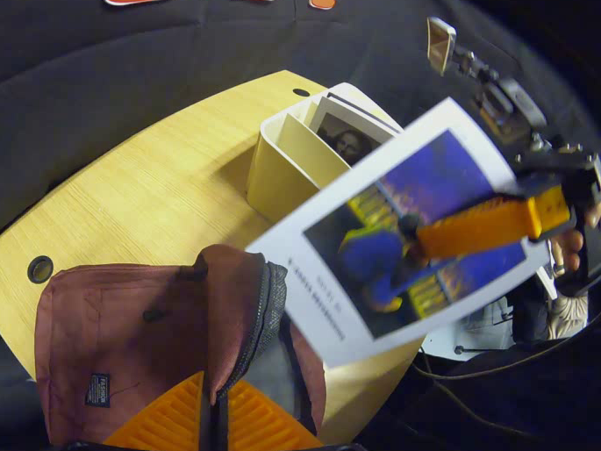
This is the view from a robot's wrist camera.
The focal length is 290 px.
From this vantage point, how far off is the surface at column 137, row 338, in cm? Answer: It's about 27.1 cm away.
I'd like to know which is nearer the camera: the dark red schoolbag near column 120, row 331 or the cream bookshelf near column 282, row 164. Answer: The dark red schoolbag sits closer.
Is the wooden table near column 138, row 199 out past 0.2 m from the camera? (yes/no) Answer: yes
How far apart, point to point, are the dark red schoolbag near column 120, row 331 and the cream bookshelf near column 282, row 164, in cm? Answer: Just about 32.9 cm.
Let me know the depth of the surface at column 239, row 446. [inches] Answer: 2.5 in or so.
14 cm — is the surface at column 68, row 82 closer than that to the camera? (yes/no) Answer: no
